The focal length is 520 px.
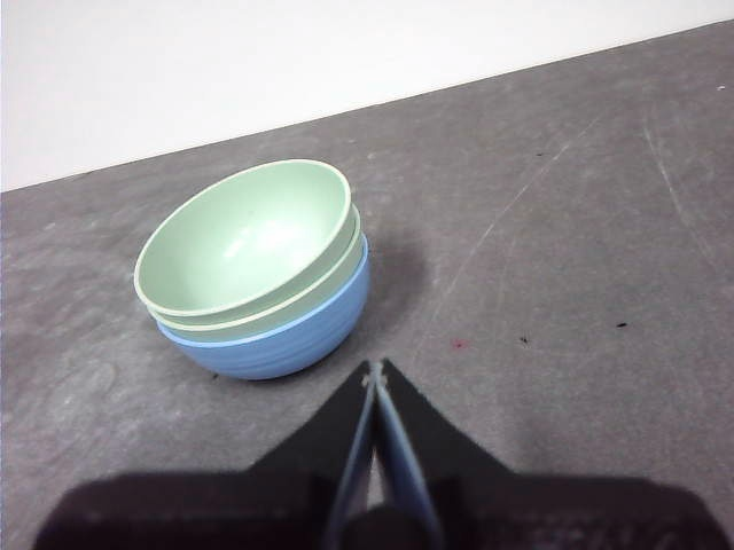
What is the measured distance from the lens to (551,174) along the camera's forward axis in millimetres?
443

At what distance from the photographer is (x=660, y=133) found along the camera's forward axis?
1.489 feet

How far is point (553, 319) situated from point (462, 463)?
0.787ft

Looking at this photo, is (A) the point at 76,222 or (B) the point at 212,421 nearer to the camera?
(B) the point at 212,421

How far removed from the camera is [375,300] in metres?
0.363

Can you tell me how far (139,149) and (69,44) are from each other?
0.162 meters

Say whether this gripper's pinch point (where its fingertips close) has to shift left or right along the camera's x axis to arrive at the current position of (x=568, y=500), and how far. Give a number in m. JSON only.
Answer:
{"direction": "right", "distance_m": 0.020}

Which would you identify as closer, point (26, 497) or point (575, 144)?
point (26, 497)

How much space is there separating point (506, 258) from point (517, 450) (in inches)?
6.18

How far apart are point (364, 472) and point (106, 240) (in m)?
0.550

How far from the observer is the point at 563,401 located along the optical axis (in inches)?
10.10

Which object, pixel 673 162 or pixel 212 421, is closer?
pixel 212 421

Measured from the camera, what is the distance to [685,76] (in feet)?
1.775

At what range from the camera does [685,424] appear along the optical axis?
231mm

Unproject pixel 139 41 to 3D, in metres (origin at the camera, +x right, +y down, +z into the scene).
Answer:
(-0.322, -0.316, 0.707)

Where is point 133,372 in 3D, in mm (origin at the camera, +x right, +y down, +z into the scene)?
(-169, 69, 361)

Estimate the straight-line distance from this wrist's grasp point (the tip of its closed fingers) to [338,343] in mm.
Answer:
181

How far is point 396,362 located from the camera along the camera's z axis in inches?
12.09

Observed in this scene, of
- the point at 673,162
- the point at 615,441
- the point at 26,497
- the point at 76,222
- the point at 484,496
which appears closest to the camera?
the point at 484,496

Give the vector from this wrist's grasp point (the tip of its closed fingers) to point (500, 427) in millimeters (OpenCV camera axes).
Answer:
(61, 50, 120)

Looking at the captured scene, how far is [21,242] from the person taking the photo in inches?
24.89

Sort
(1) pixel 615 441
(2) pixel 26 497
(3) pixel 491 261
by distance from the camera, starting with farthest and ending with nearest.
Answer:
(3) pixel 491 261
(2) pixel 26 497
(1) pixel 615 441

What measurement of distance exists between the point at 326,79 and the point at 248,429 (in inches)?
22.05

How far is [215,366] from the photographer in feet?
0.948

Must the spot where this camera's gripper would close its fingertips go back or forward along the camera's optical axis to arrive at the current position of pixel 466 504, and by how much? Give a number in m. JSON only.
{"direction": "back", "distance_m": 0.078}

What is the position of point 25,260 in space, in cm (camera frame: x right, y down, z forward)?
(-39.0, -1.4, 57.9)

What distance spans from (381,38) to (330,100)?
109 millimetres
